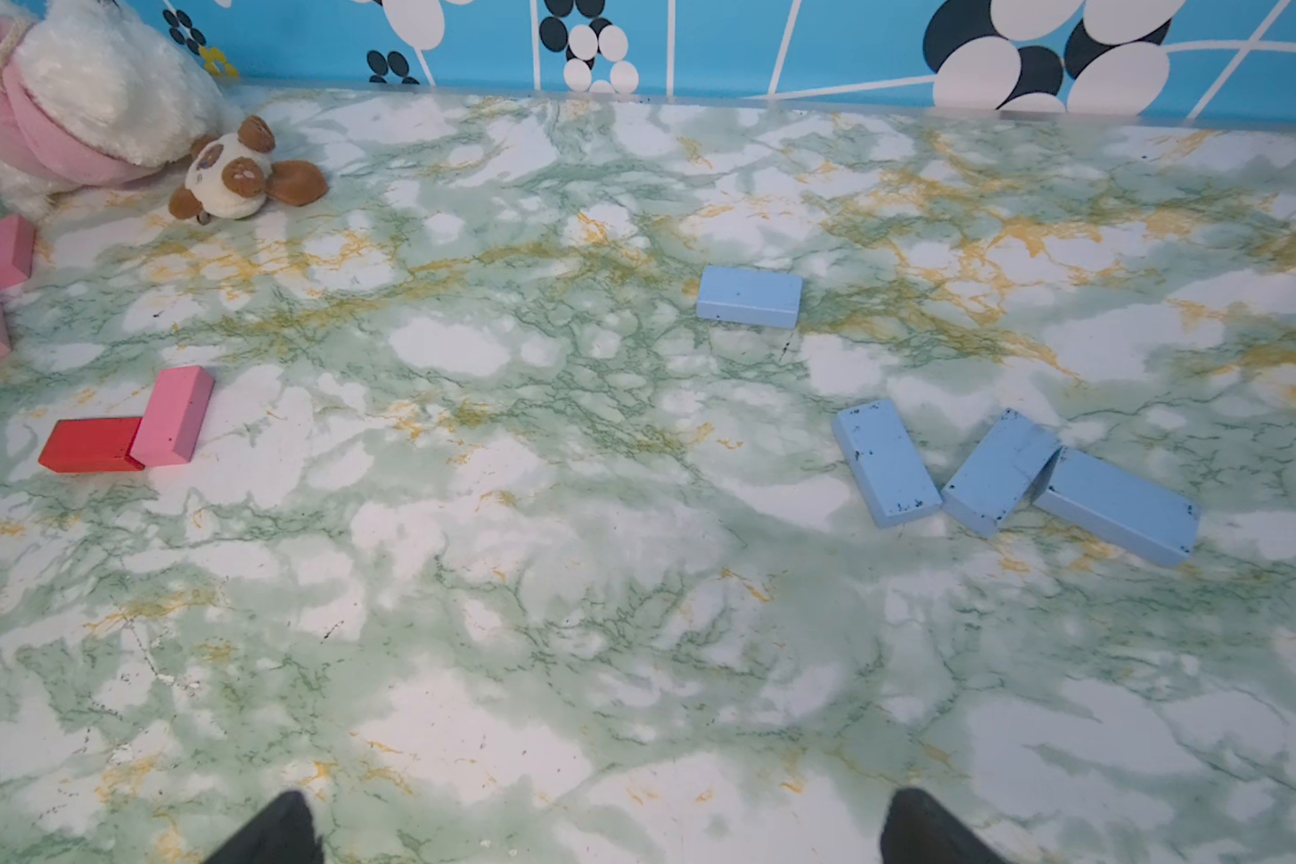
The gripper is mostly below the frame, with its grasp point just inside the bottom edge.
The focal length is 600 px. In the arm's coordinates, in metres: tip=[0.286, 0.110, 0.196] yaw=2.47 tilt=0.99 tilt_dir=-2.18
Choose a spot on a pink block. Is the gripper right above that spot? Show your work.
Pink block: at (180, 396)
Spot straight below the gripper: (624, 841)
Error right in the picture ≈ -0.273 m
Error up in the picture ≈ 0.224 m
Picture right, in the arm's axes = (cos(yaw), sin(yaw)) = (cos(2.47), sin(2.47)) = (-0.783, 0.622)
Picture up, in the arm's axes = (-sin(yaw), cos(yaw)) = (-0.622, -0.783)
Move = error right × picture right + error up × picture up = -0.273 × (-0.783, 0.622) + 0.224 × (-0.622, -0.783) = (0.074, -0.345) m
Target = tip + move = (0.286, 0.110) + (0.074, -0.345) = (0.360, -0.235) m
Length of the move = √(0.074² + (-0.345)²) = 0.353 m
Lined up (within 0.02 m)? 0.353 ≥ 0.02, so no
